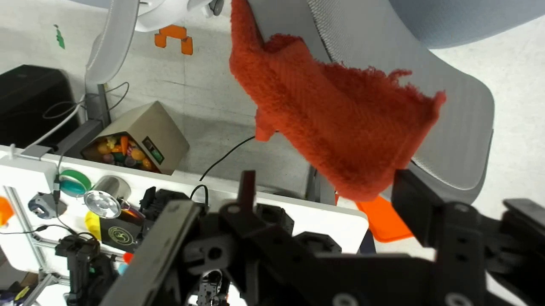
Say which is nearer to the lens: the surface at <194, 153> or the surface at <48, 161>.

the surface at <48, 161>

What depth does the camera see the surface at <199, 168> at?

1.583m

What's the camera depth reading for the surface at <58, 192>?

0.830m

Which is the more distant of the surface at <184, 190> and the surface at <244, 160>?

the surface at <244, 160>

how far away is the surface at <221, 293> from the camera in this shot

0.834m

